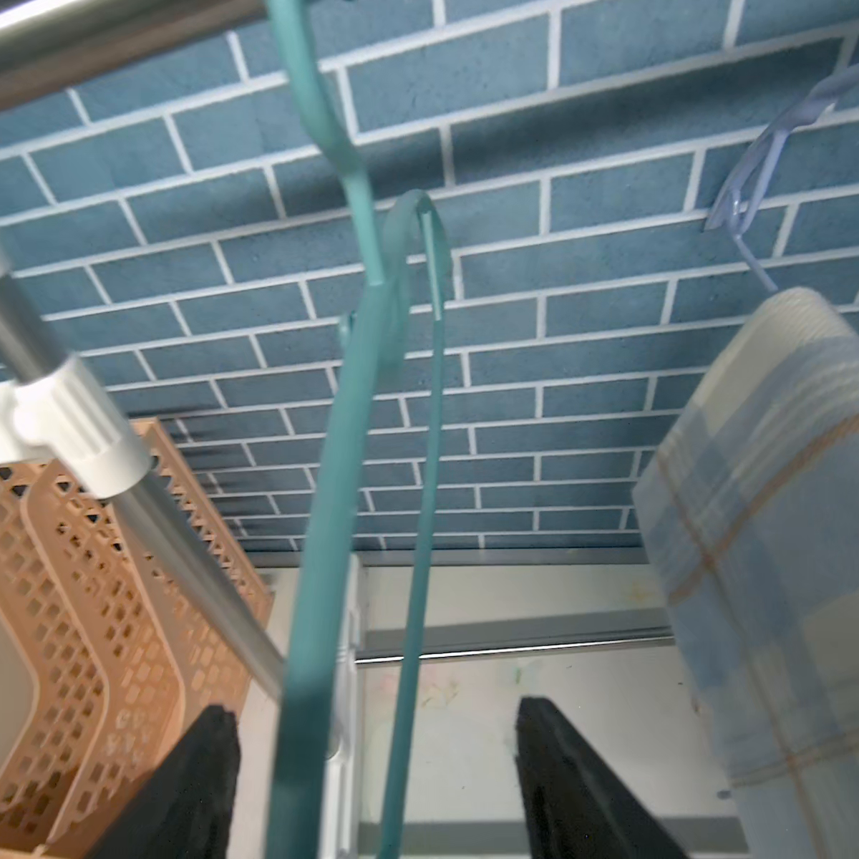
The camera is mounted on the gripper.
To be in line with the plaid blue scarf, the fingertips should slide 19.8cm right.
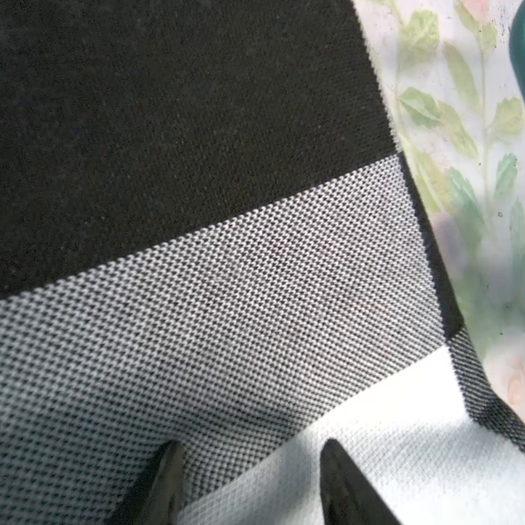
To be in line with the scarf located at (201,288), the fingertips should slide 1.4cm left.
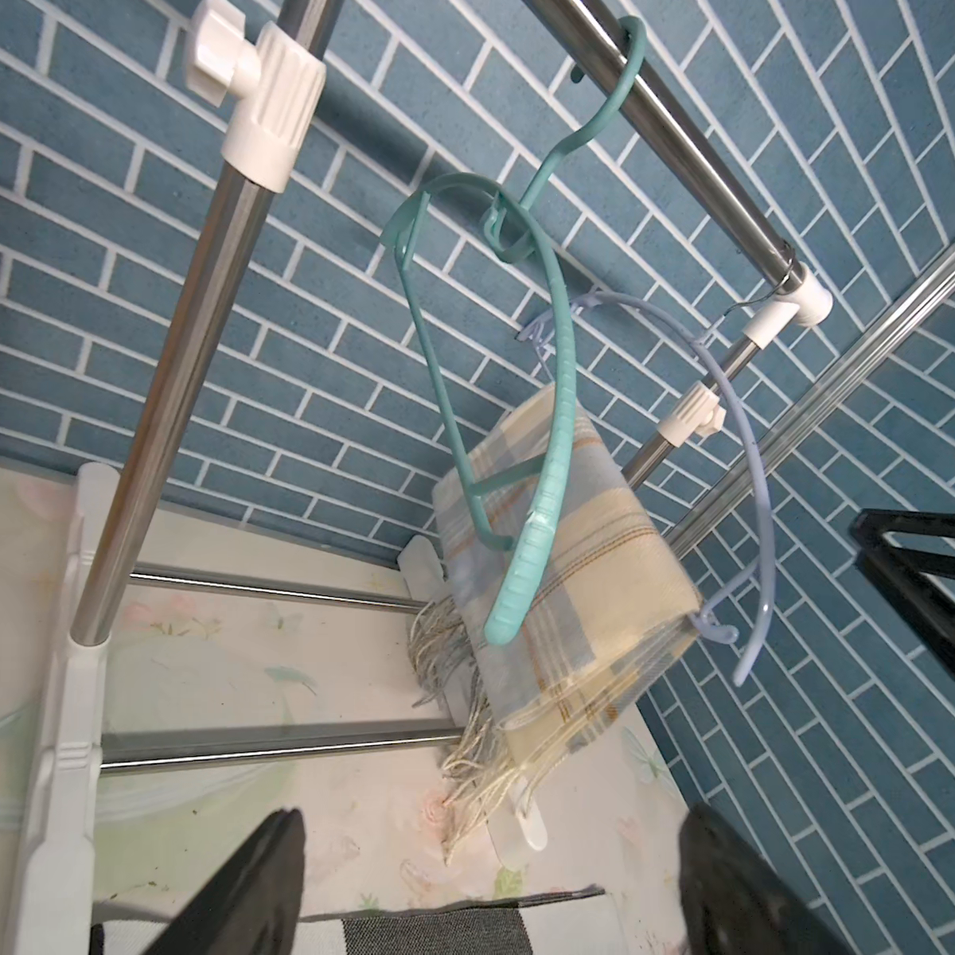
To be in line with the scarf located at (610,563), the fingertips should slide 9.2cm right.
